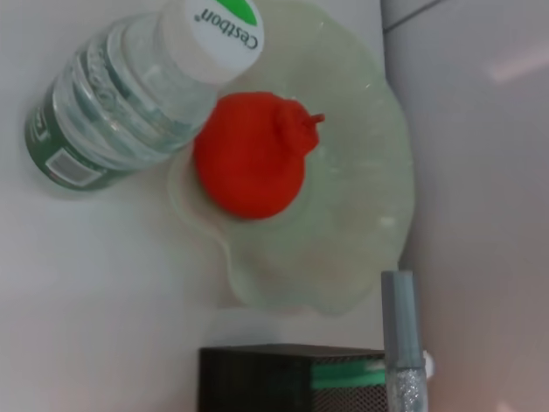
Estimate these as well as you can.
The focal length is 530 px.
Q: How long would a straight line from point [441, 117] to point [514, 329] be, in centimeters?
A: 19.0 centimeters
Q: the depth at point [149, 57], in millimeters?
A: 193 millimeters
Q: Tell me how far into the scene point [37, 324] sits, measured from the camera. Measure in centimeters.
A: 28.9 centimeters
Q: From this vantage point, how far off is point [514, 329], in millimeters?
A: 412 millimeters
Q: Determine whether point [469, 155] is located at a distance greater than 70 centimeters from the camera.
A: no
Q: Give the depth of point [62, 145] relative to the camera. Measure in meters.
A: 0.243 meters
